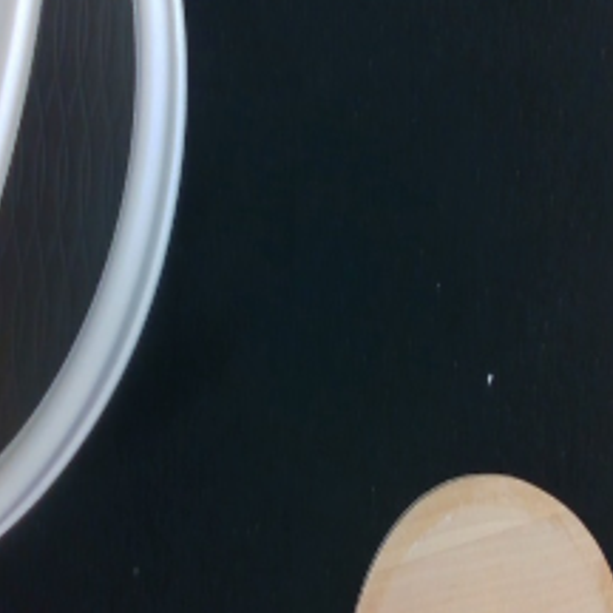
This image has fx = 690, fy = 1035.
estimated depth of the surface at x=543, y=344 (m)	0.312
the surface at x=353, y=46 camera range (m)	0.317
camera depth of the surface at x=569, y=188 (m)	0.315
